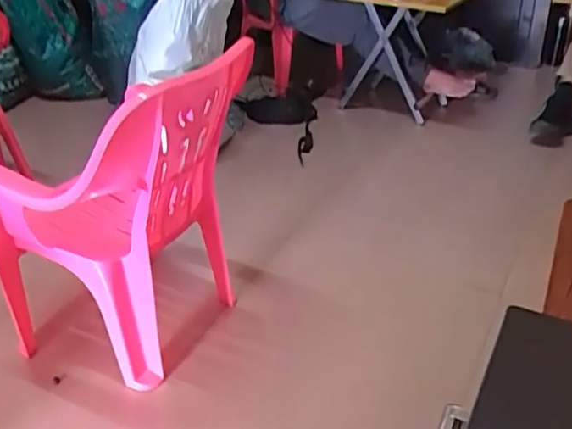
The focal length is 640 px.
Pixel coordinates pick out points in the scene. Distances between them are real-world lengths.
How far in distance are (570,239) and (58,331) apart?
978 mm

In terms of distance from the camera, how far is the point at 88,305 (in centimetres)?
128.1

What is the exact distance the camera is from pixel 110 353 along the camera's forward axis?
4.214ft

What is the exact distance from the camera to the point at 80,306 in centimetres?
128.5

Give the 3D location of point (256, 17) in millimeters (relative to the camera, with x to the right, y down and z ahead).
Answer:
(-102, -673, 2172)

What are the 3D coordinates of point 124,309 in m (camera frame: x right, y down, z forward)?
(-0.313, 0.184, 1.231)

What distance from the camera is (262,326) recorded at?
1.401 meters

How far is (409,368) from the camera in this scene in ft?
4.134

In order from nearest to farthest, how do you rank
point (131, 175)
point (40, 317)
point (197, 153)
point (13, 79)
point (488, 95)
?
point (131, 175), point (197, 153), point (40, 317), point (488, 95), point (13, 79)

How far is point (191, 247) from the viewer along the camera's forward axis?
1570 millimetres

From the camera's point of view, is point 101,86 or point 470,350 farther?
point 101,86

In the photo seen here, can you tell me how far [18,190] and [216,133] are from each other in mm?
372

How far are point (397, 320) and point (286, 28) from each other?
1.140 metres

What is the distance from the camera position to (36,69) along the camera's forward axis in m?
2.362

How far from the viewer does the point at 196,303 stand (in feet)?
4.906

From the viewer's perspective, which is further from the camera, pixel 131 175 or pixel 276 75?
pixel 276 75

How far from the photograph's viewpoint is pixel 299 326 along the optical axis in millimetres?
1376

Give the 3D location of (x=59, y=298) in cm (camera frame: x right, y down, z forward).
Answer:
(-46.3, 17.3, 129.0)

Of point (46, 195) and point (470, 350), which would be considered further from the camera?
point (470, 350)

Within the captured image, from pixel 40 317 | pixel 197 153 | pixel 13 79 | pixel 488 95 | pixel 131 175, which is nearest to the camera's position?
pixel 131 175

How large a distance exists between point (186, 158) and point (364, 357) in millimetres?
539

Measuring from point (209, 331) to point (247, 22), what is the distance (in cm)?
122.4

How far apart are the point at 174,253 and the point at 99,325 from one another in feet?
1.117
